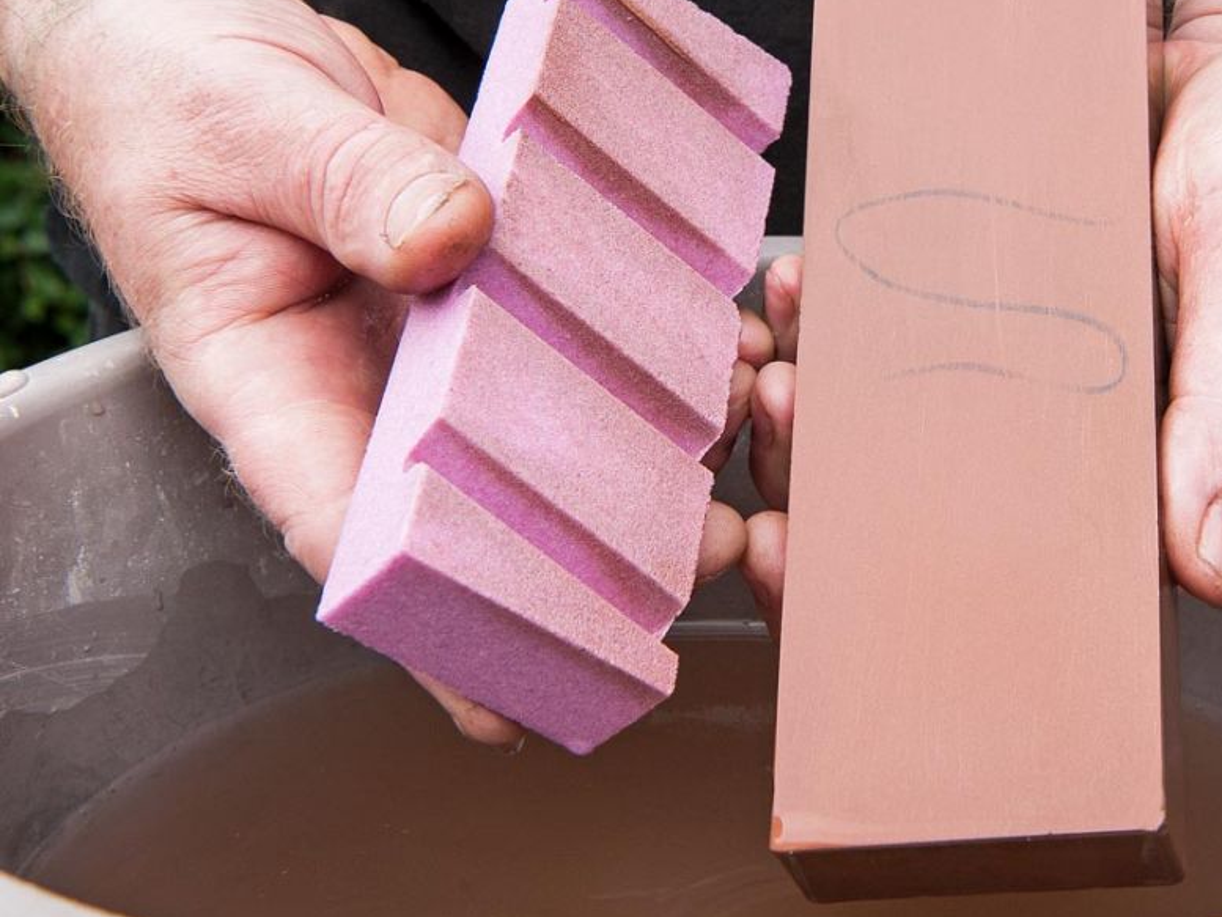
Range to the pink grooved flattening stone at pixel (488, 611) (centimetres)?
43.9
Is the gap between the camera and pixel (1060, 579) smaller than 26 cm?
no
How much distance separates the camera from pixel (370, 743) (centimetres)?
56.3
Distance from pixel (738, 689) to the pink grooved flattening stone at pixel (488, 611) (centimetres)?
15.3
Tell me whether pixel (1090, 228) is closer to the camera than pixel (738, 689).
yes
dist pixel (1090, 228) to pixel (1060, 579) (centimetres)?
7.9
